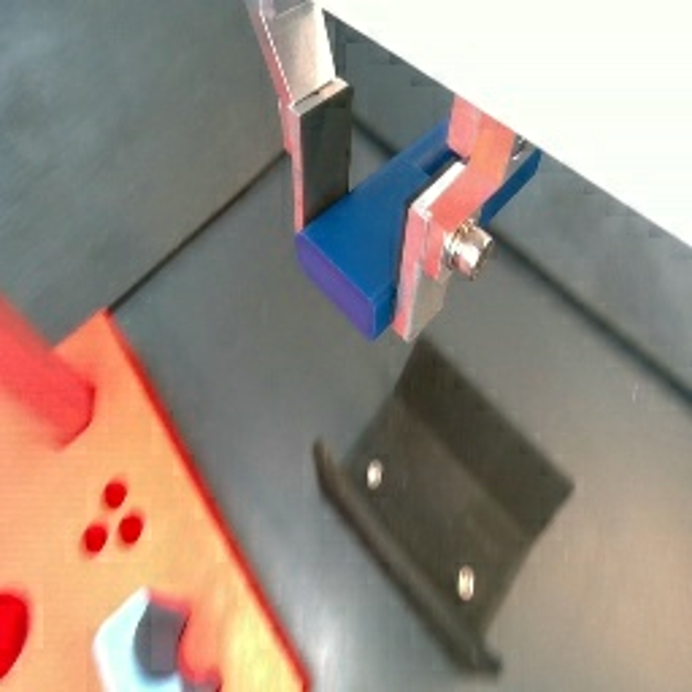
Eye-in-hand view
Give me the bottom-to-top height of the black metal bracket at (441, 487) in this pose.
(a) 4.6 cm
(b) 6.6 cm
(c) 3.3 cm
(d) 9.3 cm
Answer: (b) 6.6 cm
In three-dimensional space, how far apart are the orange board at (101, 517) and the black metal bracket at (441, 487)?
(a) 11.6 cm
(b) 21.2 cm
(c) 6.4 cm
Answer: (b) 21.2 cm
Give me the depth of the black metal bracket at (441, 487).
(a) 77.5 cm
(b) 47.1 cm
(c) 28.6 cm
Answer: (c) 28.6 cm
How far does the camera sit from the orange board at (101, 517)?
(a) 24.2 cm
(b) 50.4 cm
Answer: (a) 24.2 cm
